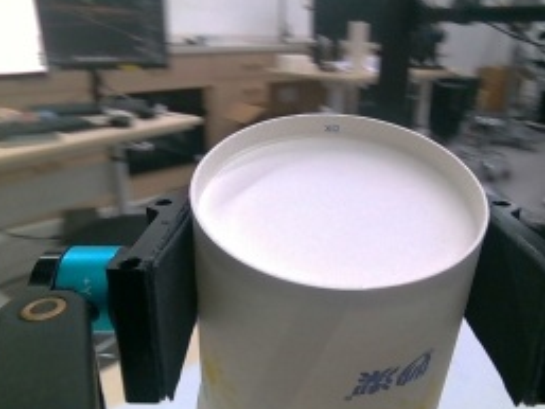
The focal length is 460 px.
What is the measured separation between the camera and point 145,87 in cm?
263.4

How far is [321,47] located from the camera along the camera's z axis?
2.872 metres

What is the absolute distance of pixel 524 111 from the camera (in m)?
4.759

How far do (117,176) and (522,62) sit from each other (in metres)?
4.189

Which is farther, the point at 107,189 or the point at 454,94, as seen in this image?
the point at 454,94

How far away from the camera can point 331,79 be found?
7.136ft

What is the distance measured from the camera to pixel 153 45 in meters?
1.846

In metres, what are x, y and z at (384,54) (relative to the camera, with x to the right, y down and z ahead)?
(0.335, -0.448, 1.372)

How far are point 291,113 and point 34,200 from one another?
1454 millimetres

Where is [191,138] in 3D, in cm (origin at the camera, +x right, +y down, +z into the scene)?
(-50.5, -41.2, 293.3)

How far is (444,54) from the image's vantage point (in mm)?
4624

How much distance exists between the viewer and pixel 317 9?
9.584 ft

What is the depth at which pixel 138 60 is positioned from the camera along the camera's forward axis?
6.000ft

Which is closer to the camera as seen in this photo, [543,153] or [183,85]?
[183,85]

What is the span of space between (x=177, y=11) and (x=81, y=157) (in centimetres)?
149.1

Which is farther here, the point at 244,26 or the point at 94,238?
the point at 244,26

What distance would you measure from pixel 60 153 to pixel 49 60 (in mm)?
524

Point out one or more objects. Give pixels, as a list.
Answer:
- cup (336,314)
